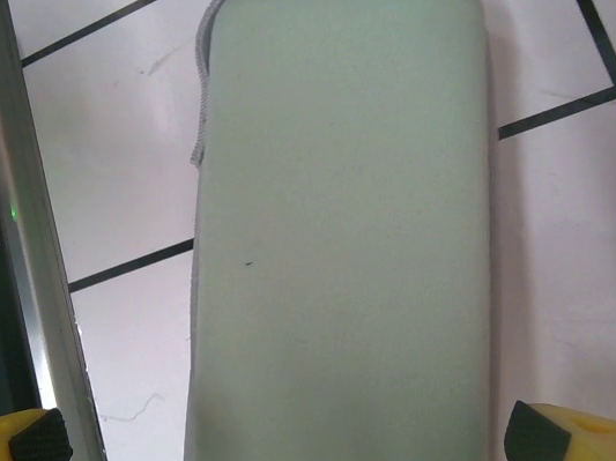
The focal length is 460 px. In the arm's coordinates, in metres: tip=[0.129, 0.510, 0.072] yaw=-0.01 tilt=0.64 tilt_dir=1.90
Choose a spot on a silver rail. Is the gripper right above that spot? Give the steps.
Silver rail: pixel (22, 213)
Spot straight below the gripper: (302, 416)
Offset right in the picture: about -0.122 m
Offset up in the picture: about 0.070 m
Picture right, in the arm's axes = (cos(yaw), sin(yaw)) = (cos(-0.01), sin(-0.01)) = (1.000, -0.010)
Picture up, in the arm's axes = (-sin(yaw), cos(yaw)) = (0.010, 1.000)
Move = offset right * picture right + offset up * picture up = -0.122 * (1.000, -0.010) + 0.070 * (0.010, 1.000) = (-0.121, 0.071) m
Target = tip + move = (0.129, 0.510) + (-0.121, 0.071) = (0.008, 0.581) m
Distance to move = sqrt((-0.121)^2 + 0.071^2) = 0.140 m
Lined up (within 0.02 m)? 0.140 >= 0.02, so no
